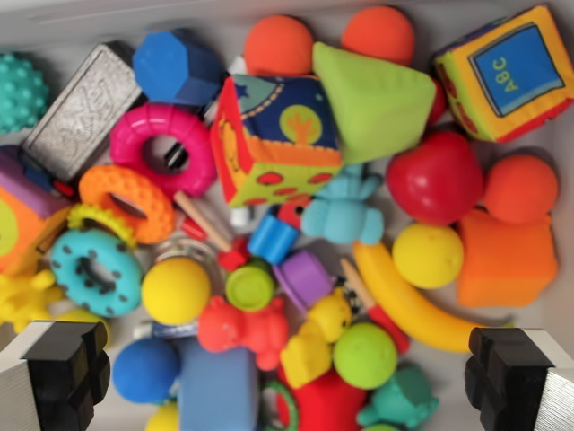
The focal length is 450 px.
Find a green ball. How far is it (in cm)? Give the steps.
Location: (365, 355)
Endpoints: (343, 333), (388, 378)
Size in the image = sqrt((388 - 343)^2 + (378 - 333)^2) = 64 px
True size: about 5.9 cm
Distance = focal length * true size / size in the image = 450 * 5.9 / 64 = 41.5 cm
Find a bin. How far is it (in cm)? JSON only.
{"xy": [54, 27], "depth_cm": 34.5}
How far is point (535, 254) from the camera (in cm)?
40.7
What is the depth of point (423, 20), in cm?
38.8
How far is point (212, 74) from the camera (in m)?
0.39
